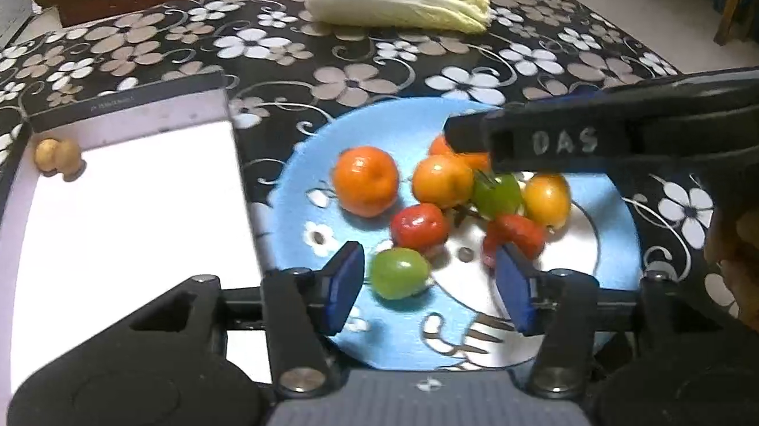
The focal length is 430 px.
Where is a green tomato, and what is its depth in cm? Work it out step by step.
Location: (401, 272)
Edge pixels: (399, 248), (399, 299)
Size in pixels = 299 - 248 = 51 px
True size: about 2.5 cm
Depth = focal length * true size / size in pixels = 430 * 2.5 / 51 = 21.1 cm
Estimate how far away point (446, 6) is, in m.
0.444
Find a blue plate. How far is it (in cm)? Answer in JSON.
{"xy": [455, 326], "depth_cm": 20.2}
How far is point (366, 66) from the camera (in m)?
0.392
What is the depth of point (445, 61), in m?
0.422
